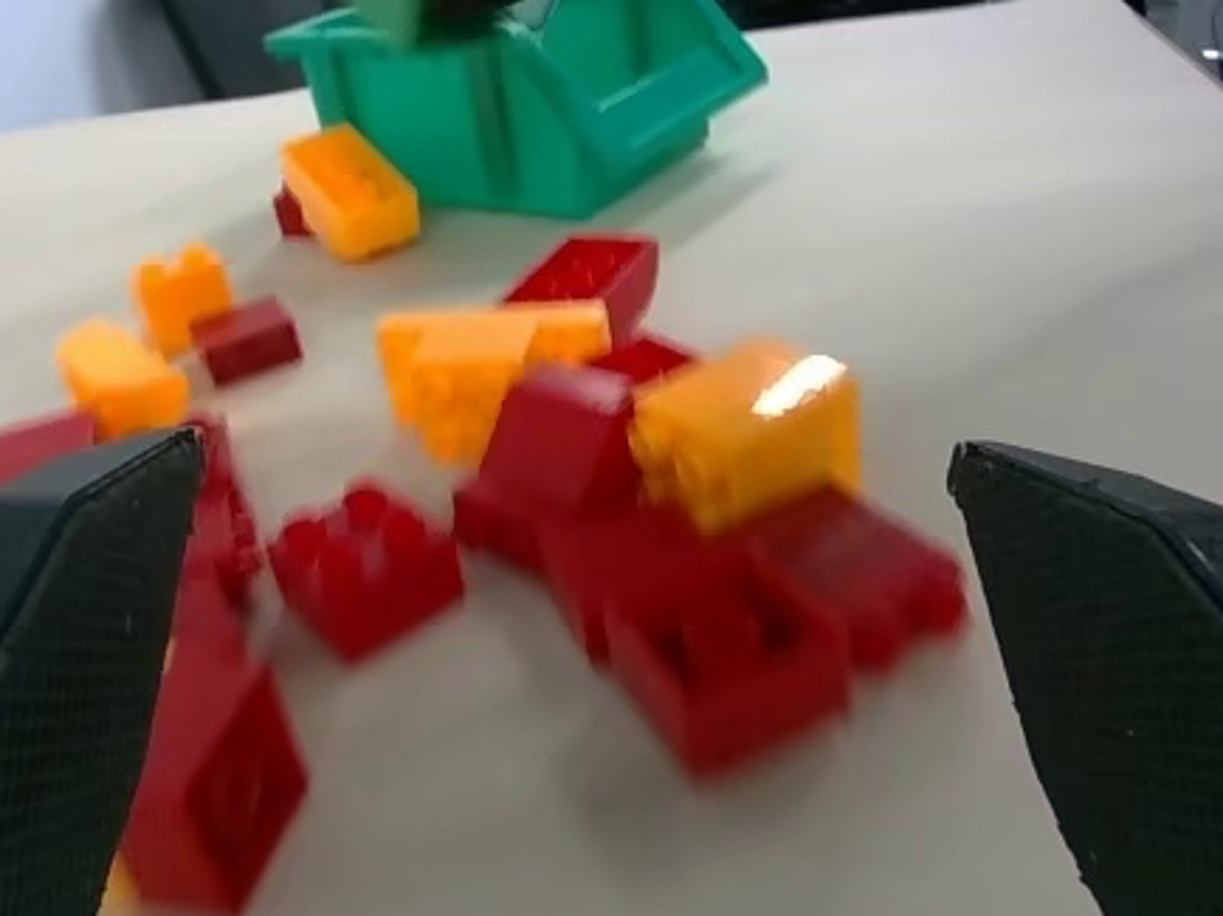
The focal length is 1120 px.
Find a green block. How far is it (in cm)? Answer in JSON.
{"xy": [548, 119], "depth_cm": 43.4}
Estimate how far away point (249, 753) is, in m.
0.19
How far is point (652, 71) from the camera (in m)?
0.51
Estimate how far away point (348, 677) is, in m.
0.23
